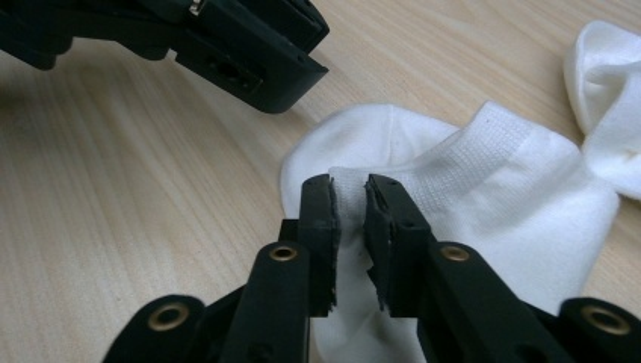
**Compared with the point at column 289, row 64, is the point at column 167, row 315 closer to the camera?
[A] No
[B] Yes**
[B] Yes

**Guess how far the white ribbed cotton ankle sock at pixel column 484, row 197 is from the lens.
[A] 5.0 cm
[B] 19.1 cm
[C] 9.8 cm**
[C] 9.8 cm

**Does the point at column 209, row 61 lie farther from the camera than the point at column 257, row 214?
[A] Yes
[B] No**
[B] No

